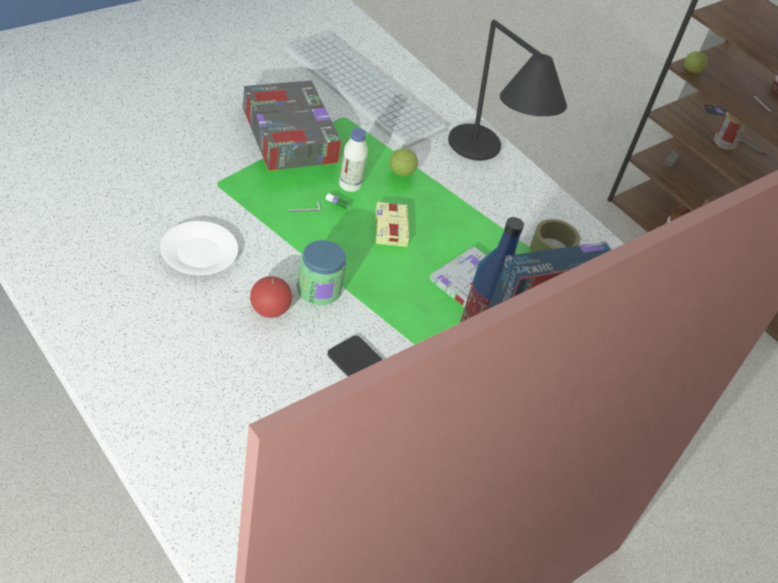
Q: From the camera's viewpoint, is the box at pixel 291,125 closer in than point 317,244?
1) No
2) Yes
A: 1) No
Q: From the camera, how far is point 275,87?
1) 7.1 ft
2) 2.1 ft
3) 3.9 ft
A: 1) 7.1 ft
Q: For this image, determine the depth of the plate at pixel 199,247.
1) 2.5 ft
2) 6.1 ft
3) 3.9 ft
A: 2) 6.1 ft
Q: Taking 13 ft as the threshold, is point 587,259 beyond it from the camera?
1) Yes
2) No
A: 2) No
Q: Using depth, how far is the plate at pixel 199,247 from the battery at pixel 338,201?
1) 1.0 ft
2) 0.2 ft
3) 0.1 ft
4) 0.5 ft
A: 1) 1.0 ft
